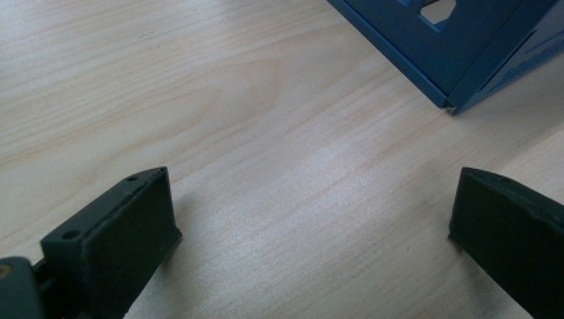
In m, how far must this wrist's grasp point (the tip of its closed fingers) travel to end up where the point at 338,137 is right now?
0.019

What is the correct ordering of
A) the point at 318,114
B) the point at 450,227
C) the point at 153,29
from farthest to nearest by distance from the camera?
the point at 153,29 > the point at 318,114 > the point at 450,227

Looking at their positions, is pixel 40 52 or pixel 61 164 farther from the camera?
pixel 40 52

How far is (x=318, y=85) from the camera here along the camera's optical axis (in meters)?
0.124

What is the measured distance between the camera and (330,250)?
93 mm

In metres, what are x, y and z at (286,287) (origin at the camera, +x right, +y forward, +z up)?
(0.002, 0.089, -0.040)

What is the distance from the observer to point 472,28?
9.2cm

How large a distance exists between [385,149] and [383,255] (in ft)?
0.130

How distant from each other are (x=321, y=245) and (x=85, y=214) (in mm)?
66

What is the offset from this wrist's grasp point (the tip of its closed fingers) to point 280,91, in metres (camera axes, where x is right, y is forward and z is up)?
(-0.011, 0.011, 0.036)

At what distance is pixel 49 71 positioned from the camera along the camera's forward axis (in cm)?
13.1

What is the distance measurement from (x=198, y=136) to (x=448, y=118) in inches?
3.95

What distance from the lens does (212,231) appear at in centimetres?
9.7

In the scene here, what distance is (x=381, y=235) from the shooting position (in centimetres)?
9.5

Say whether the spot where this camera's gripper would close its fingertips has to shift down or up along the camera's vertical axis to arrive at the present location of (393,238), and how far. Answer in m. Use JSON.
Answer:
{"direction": "down", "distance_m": 0.020}

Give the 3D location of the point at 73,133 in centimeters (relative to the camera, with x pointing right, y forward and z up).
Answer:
(-8.3, 11.5, 1.0)

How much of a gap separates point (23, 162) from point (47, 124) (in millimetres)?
18

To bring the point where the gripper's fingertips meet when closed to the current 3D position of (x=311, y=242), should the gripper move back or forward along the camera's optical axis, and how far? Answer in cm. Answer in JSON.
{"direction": "back", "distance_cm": 1.8}

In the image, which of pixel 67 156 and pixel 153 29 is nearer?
pixel 67 156

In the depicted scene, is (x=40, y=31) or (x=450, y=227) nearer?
(x=450, y=227)

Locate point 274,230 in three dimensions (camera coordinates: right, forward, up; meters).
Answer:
(-0.002, 0.097, -0.024)

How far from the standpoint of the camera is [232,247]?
0.094m

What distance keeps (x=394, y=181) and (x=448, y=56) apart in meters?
0.050

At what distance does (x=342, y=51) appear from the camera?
0.133 meters

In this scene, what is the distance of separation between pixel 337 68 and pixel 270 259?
8.6 centimetres

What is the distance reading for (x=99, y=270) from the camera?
55 millimetres

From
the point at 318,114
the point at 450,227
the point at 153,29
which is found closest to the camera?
the point at 450,227
